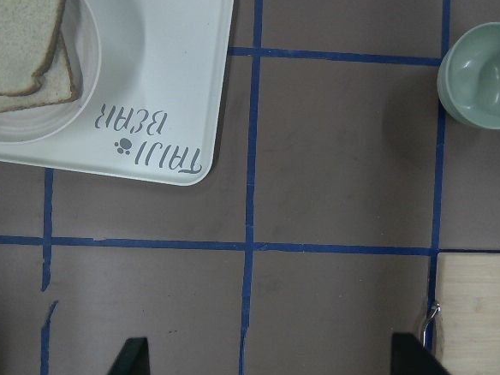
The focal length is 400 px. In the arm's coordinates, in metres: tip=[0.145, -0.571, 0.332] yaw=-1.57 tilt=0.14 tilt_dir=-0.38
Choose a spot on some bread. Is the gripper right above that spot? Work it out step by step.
Bread: pixel (10, 31)
Going straight down, the gripper lands at: (235, 253)
Gap right in the image ~ -0.232 m
Gap up in the image ~ 0.247 m
Image right, in the arm's axes = (cos(yaw), sin(yaw)) = (cos(-1.57), sin(-1.57)) = (0.001, -1.000)
Image up, in the arm's axes = (-sin(yaw), cos(yaw)) = (1.000, 0.001)
Move = gap right * image right + gap up * image up = -0.232 * (0.001, -1.000) + 0.247 * (1.000, 0.001) = (0.247, 0.232) m
Goal = tip + move = (0.145, -0.571) + (0.247, 0.232) = (0.392, -0.339) m
Distance to move = sqrt(0.247**2 + 0.232**2) = 0.339 m
Lined up (within 0.02 m)? 0.339 >= 0.02, so no
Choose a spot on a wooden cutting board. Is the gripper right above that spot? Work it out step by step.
Wooden cutting board: pixel (473, 281)
Going straight down, the gripper lands at: (235, 253)
Gap right in the image ~ 0.291 m
Gap up in the image ~ -0.041 m
Image right, in the arm's axes = (cos(yaw), sin(yaw)) = (cos(-1.57), sin(-1.57)) = (0.001, -1.000)
Image up, in the arm's axes = (-sin(yaw), cos(yaw)) = (1.000, 0.001)
Move = gap right * image right + gap up * image up = 0.291 * (0.001, -1.000) + (-0.041) * (1.000, 0.001) = (-0.041, -0.291) m
Goal = tip + move = (0.145, -0.571) + (-0.041, -0.291) = (0.104, -0.862) m
Distance to move = sqrt((-0.041)**2 + (-0.291)**2) = 0.294 m
Lined up (within 0.02 m)? 0.294 >= 0.02, so no
